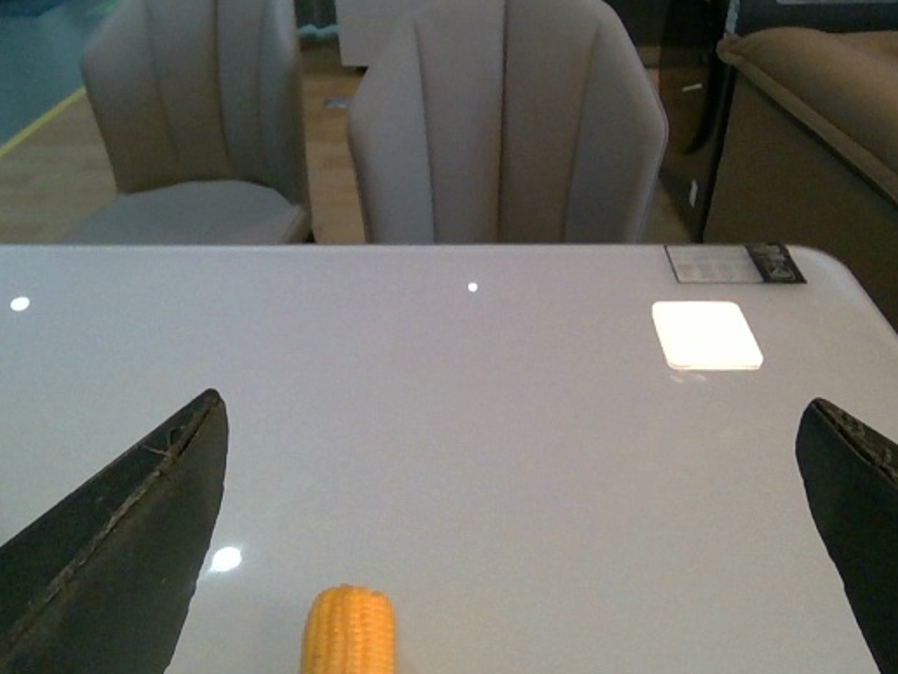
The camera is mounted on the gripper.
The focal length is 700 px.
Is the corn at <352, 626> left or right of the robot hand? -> Left.
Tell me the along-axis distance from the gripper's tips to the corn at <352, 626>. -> 142 mm.
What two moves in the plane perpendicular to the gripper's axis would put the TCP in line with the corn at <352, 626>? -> Left: 62 mm and down: 275 mm.
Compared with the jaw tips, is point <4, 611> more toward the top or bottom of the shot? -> Bottom.
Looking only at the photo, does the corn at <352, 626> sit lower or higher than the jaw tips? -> Lower.
